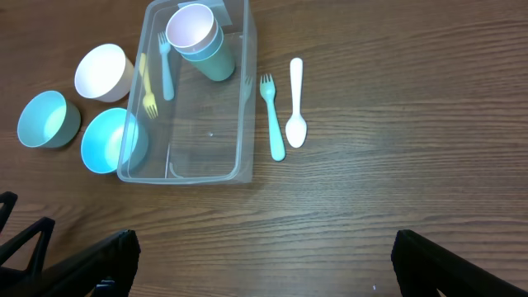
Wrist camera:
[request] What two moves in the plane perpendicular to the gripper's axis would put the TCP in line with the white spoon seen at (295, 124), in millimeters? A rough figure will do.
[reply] 52 mm right; 73 mm down.
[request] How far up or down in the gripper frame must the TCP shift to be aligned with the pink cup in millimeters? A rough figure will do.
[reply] 72 mm up.
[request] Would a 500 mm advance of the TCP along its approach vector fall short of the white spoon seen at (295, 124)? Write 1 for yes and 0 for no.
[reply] 0
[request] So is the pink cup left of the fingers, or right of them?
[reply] Left.
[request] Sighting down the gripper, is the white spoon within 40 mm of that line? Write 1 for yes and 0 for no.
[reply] 0
